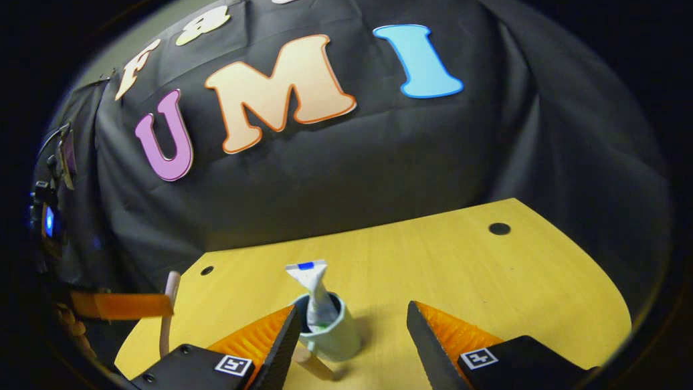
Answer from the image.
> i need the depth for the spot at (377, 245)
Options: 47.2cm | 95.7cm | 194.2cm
47.2cm
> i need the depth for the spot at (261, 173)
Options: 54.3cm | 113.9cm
54.3cm
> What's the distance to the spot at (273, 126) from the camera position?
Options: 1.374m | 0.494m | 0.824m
0.494m
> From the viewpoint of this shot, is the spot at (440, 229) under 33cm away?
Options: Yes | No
No
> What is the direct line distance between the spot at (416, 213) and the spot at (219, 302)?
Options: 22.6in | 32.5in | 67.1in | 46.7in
22.6in
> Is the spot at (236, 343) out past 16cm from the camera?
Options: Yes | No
No
